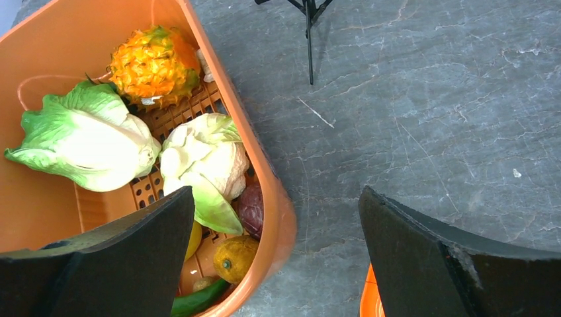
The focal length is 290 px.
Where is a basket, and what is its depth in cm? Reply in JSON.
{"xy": [57, 46], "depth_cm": 35.9}
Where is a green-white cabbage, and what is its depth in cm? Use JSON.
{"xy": [203, 158], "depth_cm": 28.9}
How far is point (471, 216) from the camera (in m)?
0.297
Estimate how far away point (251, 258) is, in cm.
26.3
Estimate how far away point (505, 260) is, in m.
0.054
